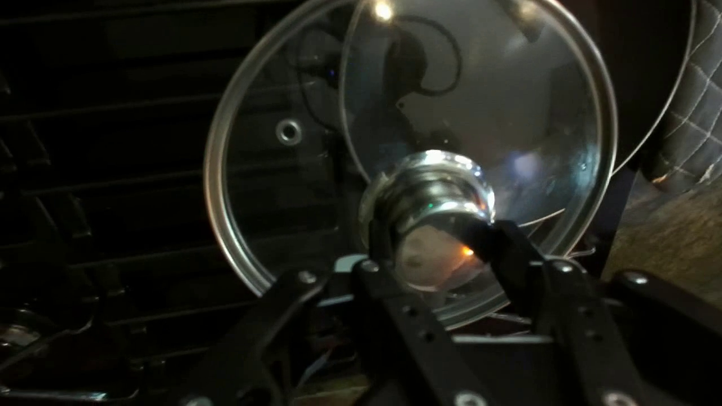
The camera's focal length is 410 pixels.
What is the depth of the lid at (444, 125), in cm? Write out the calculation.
True size ≈ 18.2 cm
Opposite edges: (206, 157), (613, 103)
Size in the image = √((613 - 206)² + (157 - 103)²) = 411 px
Depth = focal length × true size / size in the image = 410 × 18.2 / 411 = 18.2 cm
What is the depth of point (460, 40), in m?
0.178
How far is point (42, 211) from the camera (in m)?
0.302
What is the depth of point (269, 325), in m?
0.097
